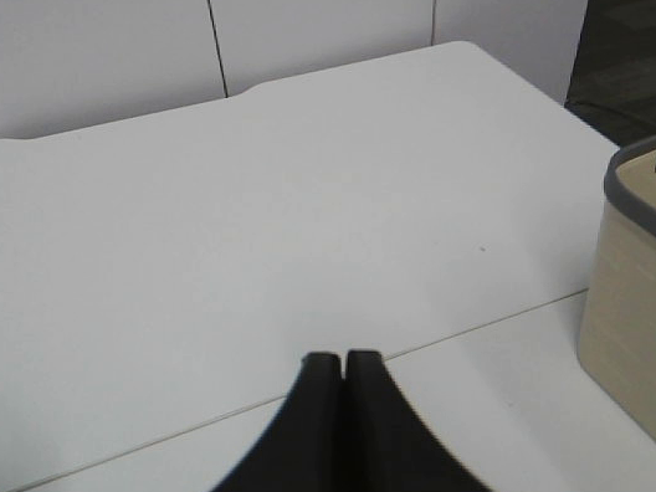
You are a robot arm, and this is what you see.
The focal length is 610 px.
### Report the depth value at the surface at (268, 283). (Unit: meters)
0.680

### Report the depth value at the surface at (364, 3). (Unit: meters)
1.038

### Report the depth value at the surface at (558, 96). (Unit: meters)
1.442

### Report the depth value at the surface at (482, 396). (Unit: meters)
0.556

